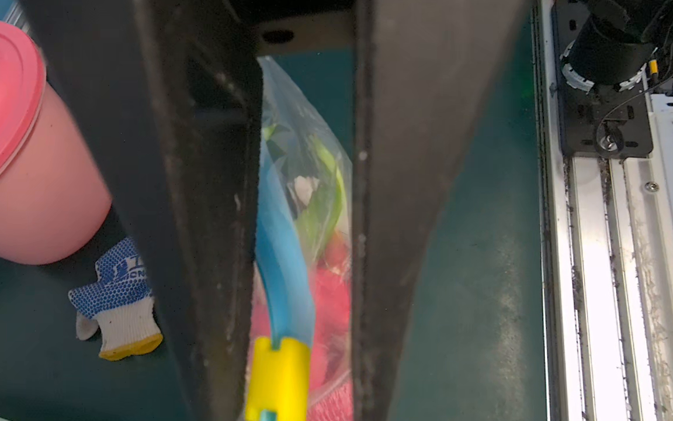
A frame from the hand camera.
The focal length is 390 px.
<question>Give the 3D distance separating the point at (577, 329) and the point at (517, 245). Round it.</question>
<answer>8 cm.</answer>
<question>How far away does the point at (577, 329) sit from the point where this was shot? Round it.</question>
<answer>37 cm.</answer>
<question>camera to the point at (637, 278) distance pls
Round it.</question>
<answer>39 cm.</answer>
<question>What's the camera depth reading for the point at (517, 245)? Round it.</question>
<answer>41 cm.</answer>
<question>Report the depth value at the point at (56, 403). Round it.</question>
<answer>36 cm.</answer>
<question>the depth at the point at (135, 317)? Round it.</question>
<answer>37 cm.</answer>
